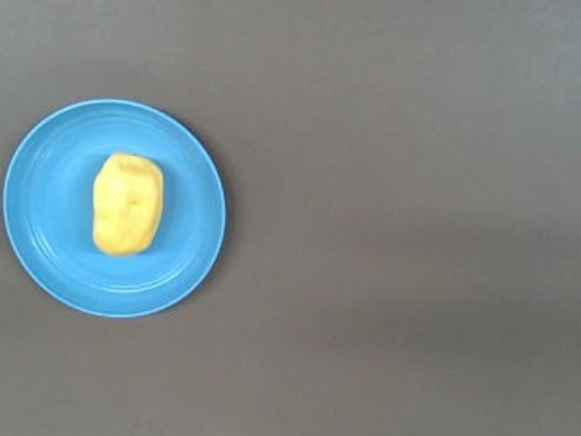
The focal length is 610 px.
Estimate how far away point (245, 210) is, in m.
0.565
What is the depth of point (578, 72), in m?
0.534
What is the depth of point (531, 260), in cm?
57.6
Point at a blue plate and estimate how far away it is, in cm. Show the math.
Location: (58, 158)
Opposite edges: (3, 207), (224, 207)
Span in the image = 224 - 3 = 221 px
Actual span: about 19.9 cm
Depth = focal length * actual span / span in the image = 610 * 19.9 / 221 = 54.9 cm
